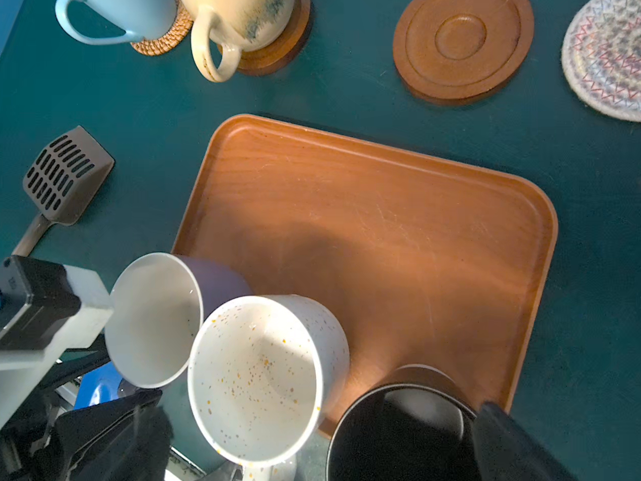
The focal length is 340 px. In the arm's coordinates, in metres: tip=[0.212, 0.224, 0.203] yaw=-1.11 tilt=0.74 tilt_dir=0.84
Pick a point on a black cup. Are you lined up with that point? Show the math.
Black cup: pixel (399, 449)
Going straight down, the gripper lands at: (386, 349)
Gap right in the image: about 0.007 m
Gap up in the image: about -0.065 m
Image right, in the arm's axes = (cos(yaw), sin(yaw)) = (cos(-1.11), sin(-1.11)) = (0.445, -0.896)
Image up, in the arm's axes = (-sin(yaw), cos(yaw)) = (0.896, 0.445)
Move = gap right * image right + gap up * image up = 0.007 * (0.445, -0.896) + (-0.065) * (0.896, 0.445) = (-0.055, -0.035) m
Target = tip + move = (0.212, 0.224) + (-0.055, -0.035) = (0.157, 0.189) m
Distance to move = sqrt((-0.055)^2 + (-0.035)^2) = 0.065 m
Lined up (within 0.02 m)? 0.065 >= 0.02, so no
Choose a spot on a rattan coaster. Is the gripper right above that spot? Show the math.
Rattan coaster: pixel (164, 42)
Going straight down, the gripper lands at: (386, 349)
Gap right in the image: about -0.242 m
Gap up in the image: about 0.316 m
Image right, in the arm's axes = (cos(yaw), sin(yaw)) = (cos(-1.11), sin(-1.11)) = (0.445, -0.896)
Image up, in the arm's axes = (-sin(yaw), cos(yaw)) = (0.896, 0.445)
Move = gap right * image right + gap up * image up = -0.242 * (0.445, -0.896) + 0.316 * (0.896, 0.445) = (0.175, 0.357) m
Target = tip + move = (0.212, 0.224) + (0.175, 0.357) = (0.387, 0.581) m
Distance to move = sqrt(0.175^2 + 0.357^2) = 0.398 m
Lined up (within 0.02 m)? 0.398 >= 0.02, so no
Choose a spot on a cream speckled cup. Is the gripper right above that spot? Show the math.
Cream speckled cup: pixel (256, 380)
Going straight down, the gripper lands at: (386, 349)
Gap right in the image: about -0.103 m
Gap up in the image: about -0.024 m
Image right, in the arm's axes = (cos(yaw), sin(yaw)) = (cos(-1.11), sin(-1.11)) = (0.445, -0.896)
Image up, in the arm's axes = (-sin(yaw), cos(yaw)) = (0.896, 0.445)
Move = gap right * image right + gap up * image up = -0.103 * (0.445, -0.896) + (-0.024) * (0.896, 0.445) = (-0.067, 0.082) m
Target = tip + move = (0.212, 0.224) + (-0.067, 0.082) = (0.145, 0.306) m
Distance to move = sqrt((-0.067)^2 + 0.082^2) = 0.106 m
Lined up (within 0.02 m)? 0.106 >= 0.02, so no
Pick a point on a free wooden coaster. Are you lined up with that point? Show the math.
Free wooden coaster: pixel (463, 35)
Going straight down, the gripper lands at: (386, 349)
Gap right in the image: about 0.077 m
Gap up in the image: about 0.240 m
Image right, in the arm's axes = (cos(yaw), sin(yaw)) = (cos(-1.11), sin(-1.11)) = (0.445, -0.896)
Image up, in the arm's axes = (-sin(yaw), cos(yaw)) = (0.896, 0.445)
Move = gap right * image right + gap up * image up = 0.077 * (0.445, -0.896) + 0.240 * (0.896, 0.445) = (0.249, 0.038) m
Target = tip + move = (0.212, 0.224) + (0.249, 0.038) = (0.461, 0.262) m
Distance to move = sqrt(0.249^2 + 0.038^2) = 0.252 m
Lined up (within 0.02 m)? 0.252 >= 0.02, so no
